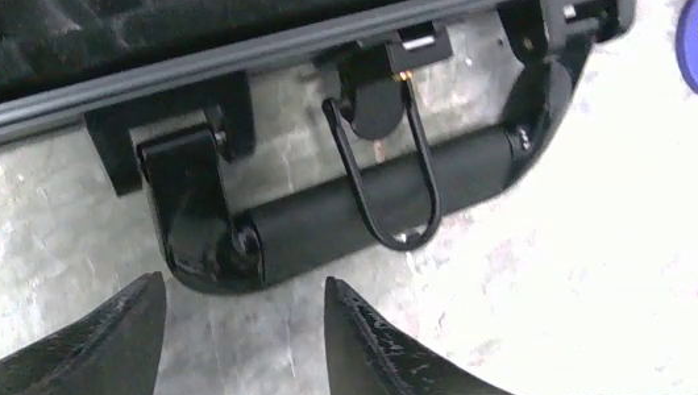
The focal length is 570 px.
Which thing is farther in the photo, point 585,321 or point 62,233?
point 585,321

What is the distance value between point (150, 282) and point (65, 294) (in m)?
0.038

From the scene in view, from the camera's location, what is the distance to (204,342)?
0.168 meters

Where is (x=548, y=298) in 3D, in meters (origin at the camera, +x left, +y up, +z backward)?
(-0.076, -0.039, -0.232)

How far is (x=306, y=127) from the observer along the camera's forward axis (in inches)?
6.99

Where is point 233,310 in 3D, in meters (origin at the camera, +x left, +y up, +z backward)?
(0.036, -0.035, -0.172)

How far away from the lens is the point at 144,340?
0.114 m

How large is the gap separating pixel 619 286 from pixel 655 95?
79 millimetres

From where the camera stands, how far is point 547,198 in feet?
0.749

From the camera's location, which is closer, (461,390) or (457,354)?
(461,390)

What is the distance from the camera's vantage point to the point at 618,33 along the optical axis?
0.178m

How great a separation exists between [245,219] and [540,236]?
0.125 metres

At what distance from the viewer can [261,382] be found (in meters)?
0.177

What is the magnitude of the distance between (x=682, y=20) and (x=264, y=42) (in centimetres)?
20.7

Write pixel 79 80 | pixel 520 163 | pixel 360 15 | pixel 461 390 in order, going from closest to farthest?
pixel 461 390, pixel 79 80, pixel 360 15, pixel 520 163

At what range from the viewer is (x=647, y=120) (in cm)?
25.1

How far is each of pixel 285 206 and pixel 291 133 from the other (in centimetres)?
2.9

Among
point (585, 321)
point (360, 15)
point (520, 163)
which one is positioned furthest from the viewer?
point (585, 321)

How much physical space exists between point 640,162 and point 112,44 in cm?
21.6

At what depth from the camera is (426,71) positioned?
200mm

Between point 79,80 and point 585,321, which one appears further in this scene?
point 585,321

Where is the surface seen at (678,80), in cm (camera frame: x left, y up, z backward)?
(-13.5, 4.8, -25.8)

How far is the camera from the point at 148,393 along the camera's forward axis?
0.389 ft
